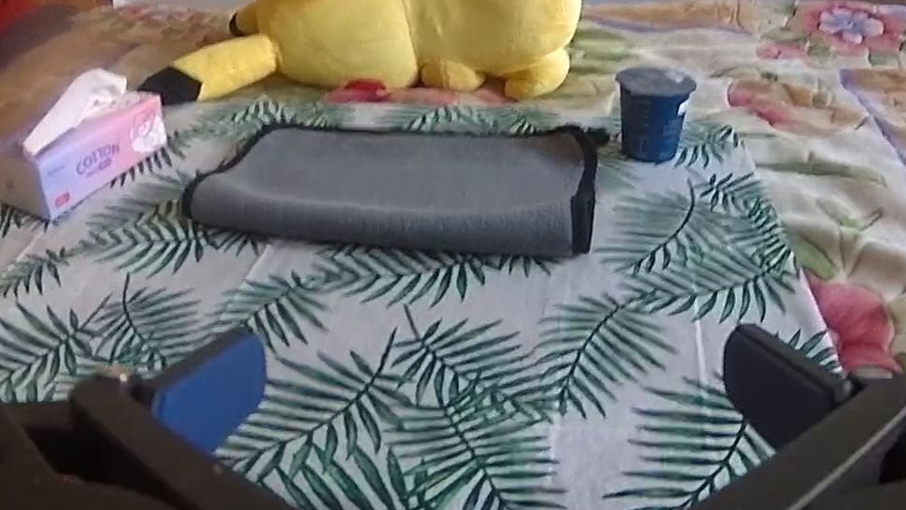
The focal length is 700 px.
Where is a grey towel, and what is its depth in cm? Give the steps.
Location: (325, 185)
Endpoints: (187, 190), (593, 192)
Size in pixels = √((593 − 187)² + (192 − 190)²) = 406 px
Physical size ≈ 30.4 cm
Distance = focal length × physical size ÷ size in pixels = 700 × 30.4 ÷ 406 = 52.4 cm
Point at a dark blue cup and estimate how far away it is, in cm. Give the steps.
Location: (653, 97)
Endpoints: (656, 68), (656, 162)
Size in pixels = 162 − 68 = 94 px
Physical size ≈ 8.0 cm
Distance = focal length × physical size ÷ size in pixels = 700 × 8.0 ÷ 94 = 59.6 cm
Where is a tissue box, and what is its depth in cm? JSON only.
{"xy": [49, 181], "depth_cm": 47.9}
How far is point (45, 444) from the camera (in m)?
0.074
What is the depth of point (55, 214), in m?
0.490
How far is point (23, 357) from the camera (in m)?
0.348
